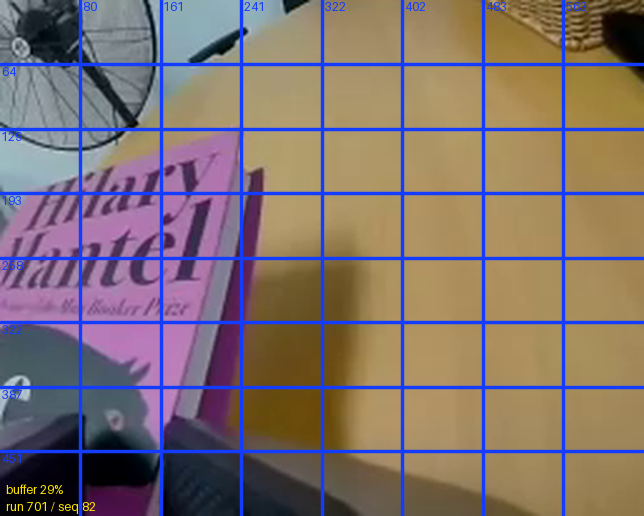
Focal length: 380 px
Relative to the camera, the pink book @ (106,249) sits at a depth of 5 inches.
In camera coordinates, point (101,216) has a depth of 6 inches.
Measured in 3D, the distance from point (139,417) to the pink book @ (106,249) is 3 inches.
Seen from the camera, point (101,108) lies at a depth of 37 inches.
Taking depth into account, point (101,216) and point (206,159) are 2 inches apart.
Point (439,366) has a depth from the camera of 7 inches.
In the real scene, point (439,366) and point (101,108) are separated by 44 inches, point to point.
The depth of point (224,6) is 48 inches.
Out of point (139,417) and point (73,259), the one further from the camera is point (73,259).
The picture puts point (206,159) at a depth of 6 inches.
